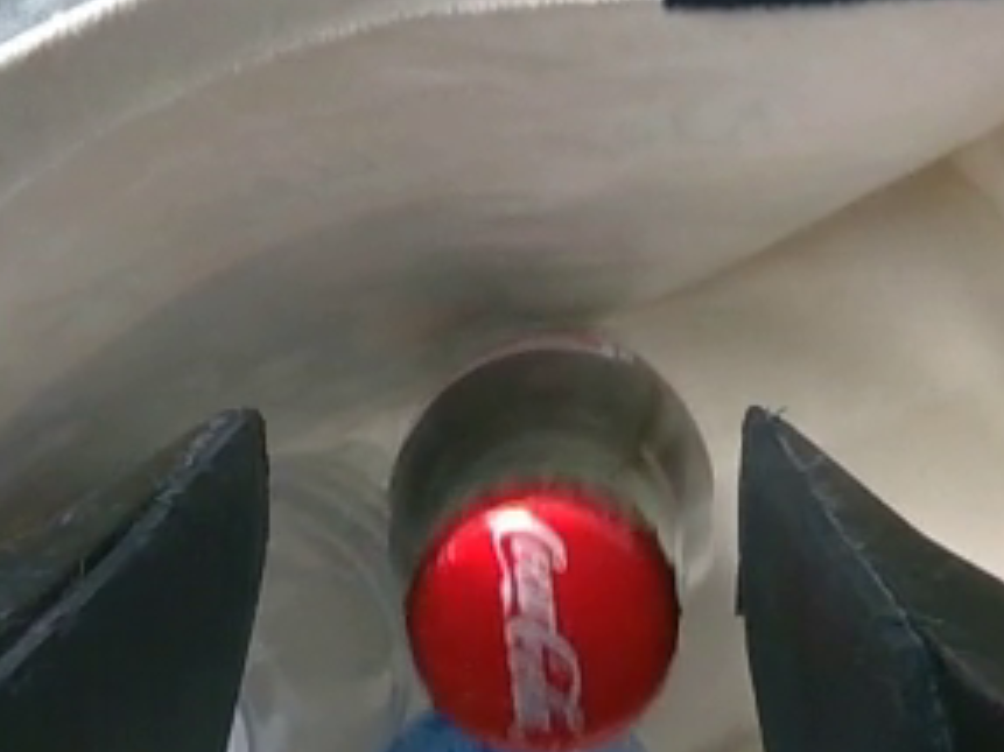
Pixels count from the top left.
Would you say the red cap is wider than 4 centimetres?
no

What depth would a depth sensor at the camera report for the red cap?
13.2 centimetres

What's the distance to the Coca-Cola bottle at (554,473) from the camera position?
14.2 centimetres

